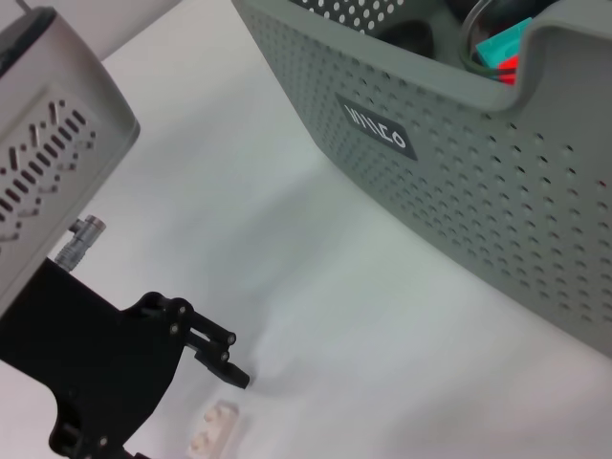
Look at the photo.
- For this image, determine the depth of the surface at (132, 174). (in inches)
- Depth: 21.1 in.
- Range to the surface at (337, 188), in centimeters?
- Depth: 41.1 cm.
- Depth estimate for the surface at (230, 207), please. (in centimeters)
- Roughly 44.9 cm.
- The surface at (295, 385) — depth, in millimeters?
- The depth is 330 mm.
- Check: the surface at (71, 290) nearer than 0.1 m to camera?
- no
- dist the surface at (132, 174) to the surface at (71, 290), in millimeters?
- My estimate is 330 mm.
